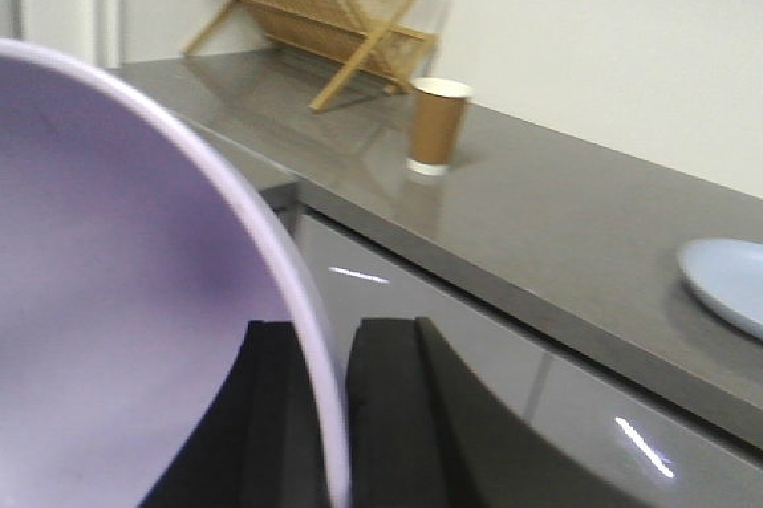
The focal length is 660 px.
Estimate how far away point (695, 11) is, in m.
1.10
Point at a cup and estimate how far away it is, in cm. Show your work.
Pixel: (439, 97)
Opposite edges: (437, 175), (442, 78)
Apparent span = sqrt((442 - 437)^2 + (175 - 78)^2) = 97 px
True span ≈ 15.2 cm
Depth = focal length * true span / apparent span = 660 * 15.2 / 97 = 103.4 cm
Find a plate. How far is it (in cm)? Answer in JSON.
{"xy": [723, 267], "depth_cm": 81.1}
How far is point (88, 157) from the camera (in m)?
0.14
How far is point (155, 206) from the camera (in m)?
0.15
